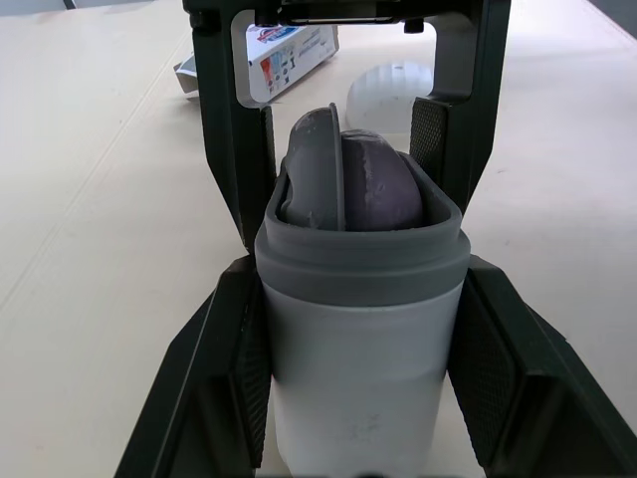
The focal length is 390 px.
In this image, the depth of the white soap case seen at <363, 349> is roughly 6.9 centimeters.
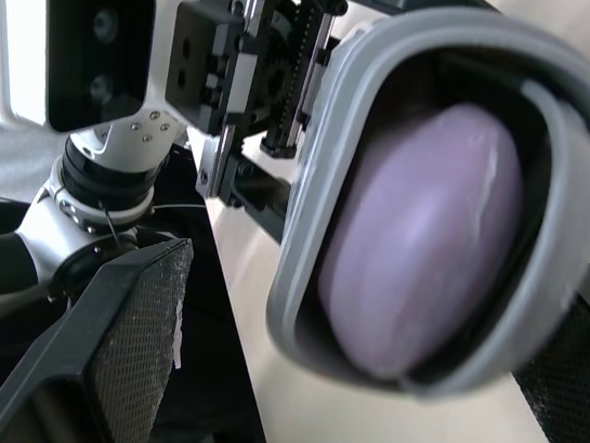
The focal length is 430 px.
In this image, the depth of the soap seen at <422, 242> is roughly 5.4 centimeters.
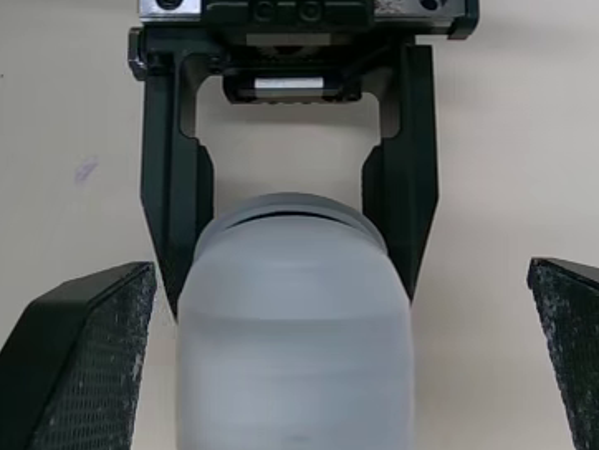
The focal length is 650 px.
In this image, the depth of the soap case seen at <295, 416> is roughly 11.0 centimeters.
